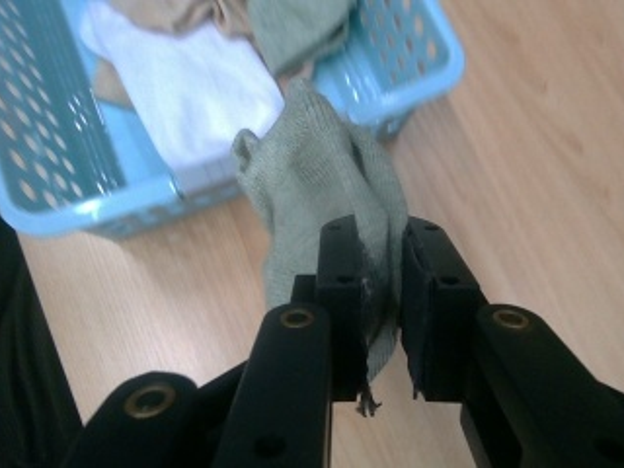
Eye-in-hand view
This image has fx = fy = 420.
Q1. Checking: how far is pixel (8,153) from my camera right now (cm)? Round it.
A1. About 19 cm.

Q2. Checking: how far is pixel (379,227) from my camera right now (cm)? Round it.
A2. About 10 cm.

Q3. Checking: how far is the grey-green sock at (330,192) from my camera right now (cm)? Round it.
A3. About 10 cm.

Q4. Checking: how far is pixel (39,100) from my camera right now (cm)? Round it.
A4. About 24 cm.

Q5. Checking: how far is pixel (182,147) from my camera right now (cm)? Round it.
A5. About 24 cm.

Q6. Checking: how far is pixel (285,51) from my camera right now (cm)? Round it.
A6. About 25 cm.

